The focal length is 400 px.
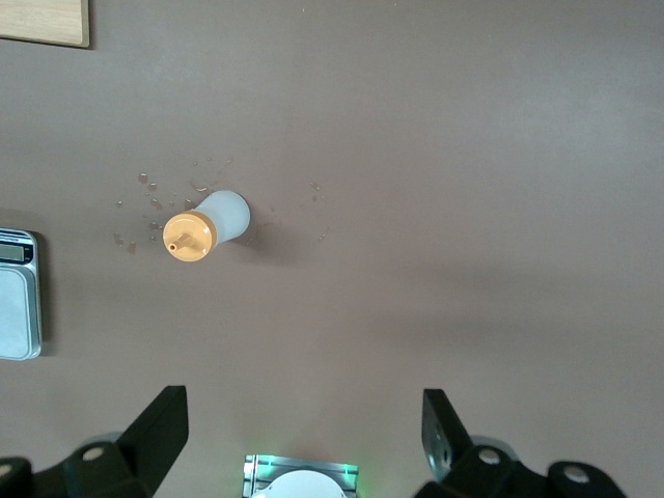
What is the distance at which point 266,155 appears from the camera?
0.564 meters

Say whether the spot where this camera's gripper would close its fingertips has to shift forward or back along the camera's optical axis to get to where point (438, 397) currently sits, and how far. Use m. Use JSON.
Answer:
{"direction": "back", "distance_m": 0.027}

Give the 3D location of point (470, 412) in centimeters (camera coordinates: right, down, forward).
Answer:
(22.6, 26.9, 66.5)

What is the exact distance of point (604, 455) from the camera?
686 millimetres

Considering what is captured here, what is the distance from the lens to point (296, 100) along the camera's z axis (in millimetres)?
546

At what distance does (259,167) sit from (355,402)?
0.403m

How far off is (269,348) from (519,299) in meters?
0.397

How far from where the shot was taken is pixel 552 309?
24.40 inches

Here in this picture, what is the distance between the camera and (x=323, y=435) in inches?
26.62

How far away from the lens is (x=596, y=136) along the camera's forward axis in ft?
1.826

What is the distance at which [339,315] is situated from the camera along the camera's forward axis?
0.623 m

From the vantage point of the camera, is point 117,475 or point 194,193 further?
point 194,193

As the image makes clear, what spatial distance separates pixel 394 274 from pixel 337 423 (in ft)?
0.907

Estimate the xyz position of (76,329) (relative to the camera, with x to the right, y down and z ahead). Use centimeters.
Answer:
(-40.9, 12.5, 63.0)

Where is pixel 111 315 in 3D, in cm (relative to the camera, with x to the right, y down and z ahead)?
(-34.9, 10.2, 62.4)

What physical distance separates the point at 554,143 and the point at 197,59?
50.4 cm

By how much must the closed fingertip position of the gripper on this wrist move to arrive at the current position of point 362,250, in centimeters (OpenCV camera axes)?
(5.2, -6.0, 43.3)

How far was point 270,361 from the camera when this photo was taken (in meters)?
0.643

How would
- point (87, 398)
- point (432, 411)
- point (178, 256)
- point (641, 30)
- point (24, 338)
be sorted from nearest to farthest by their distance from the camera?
1. point (432, 411)
2. point (178, 256)
3. point (641, 30)
4. point (24, 338)
5. point (87, 398)

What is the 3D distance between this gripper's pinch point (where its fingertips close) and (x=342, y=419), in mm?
552

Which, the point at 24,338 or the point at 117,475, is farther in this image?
the point at 24,338

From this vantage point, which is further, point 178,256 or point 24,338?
point 24,338

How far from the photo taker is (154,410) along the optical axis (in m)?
0.128

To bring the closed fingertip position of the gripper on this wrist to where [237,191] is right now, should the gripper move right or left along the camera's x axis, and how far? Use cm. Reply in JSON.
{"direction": "left", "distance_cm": 12.9}

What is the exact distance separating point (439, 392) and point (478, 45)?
527 mm

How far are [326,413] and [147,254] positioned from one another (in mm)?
381

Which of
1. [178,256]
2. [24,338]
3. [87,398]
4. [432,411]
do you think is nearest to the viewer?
[432,411]
